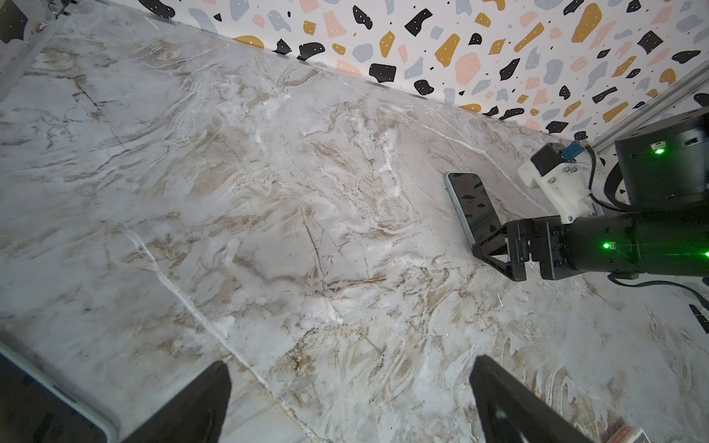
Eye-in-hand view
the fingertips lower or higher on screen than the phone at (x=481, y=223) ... lower
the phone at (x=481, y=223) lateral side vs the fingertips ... right
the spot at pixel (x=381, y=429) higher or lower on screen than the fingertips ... lower
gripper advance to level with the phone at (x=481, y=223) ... 0.301 m
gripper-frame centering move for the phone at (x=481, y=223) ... 0.217 m to the right and 0.079 m down
